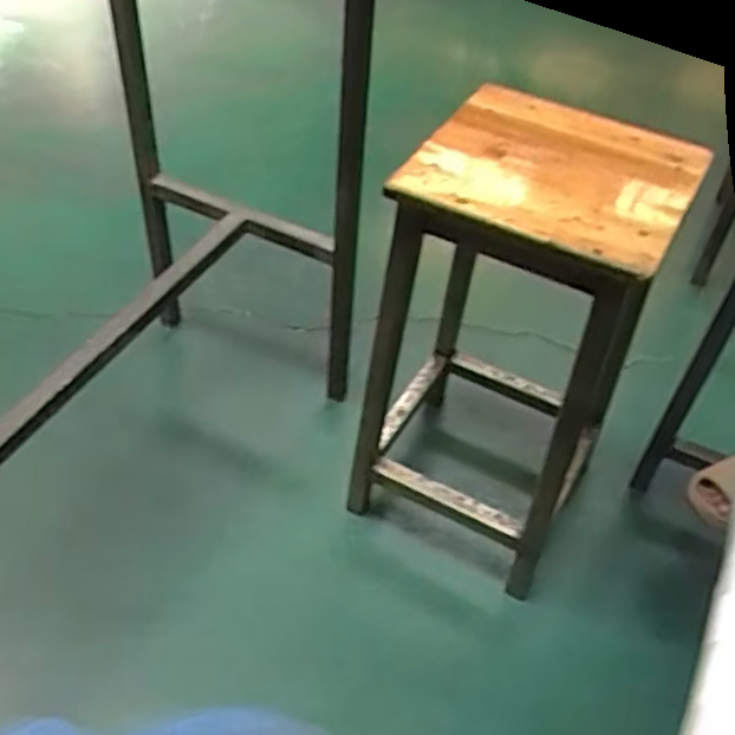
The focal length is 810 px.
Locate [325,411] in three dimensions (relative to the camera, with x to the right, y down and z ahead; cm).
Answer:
(-8.2, 8.6, 157.8)

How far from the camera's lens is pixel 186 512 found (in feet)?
4.44

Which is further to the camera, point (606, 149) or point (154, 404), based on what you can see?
point (154, 404)

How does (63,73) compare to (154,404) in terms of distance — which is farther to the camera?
(63,73)

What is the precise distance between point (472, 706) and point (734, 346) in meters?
0.74

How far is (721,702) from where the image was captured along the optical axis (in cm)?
34.2

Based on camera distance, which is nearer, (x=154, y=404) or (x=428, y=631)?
(x=428, y=631)

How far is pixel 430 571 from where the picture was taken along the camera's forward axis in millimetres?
1300

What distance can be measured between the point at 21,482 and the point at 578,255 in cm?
102.9

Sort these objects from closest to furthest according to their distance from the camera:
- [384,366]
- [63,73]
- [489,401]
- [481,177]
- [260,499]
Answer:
[481,177], [384,366], [260,499], [489,401], [63,73]

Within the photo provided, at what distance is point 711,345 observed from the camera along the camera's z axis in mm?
1305

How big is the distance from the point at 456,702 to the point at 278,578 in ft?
1.07

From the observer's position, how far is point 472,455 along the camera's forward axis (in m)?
1.53

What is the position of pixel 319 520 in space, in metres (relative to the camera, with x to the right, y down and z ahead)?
(-0.079, 0.254, 1.346)

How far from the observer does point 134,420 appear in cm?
146.2

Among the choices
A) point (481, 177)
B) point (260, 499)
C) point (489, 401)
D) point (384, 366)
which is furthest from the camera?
point (489, 401)

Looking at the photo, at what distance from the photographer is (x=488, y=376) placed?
1.52 meters

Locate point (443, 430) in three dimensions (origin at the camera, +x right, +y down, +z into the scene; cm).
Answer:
(15.2, 12.6, 162.2)

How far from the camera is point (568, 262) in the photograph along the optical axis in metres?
0.91

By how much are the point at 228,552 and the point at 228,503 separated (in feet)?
0.33

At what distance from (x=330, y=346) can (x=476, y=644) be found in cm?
67.3

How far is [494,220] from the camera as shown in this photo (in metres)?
0.92

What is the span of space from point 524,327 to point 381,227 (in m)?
0.58
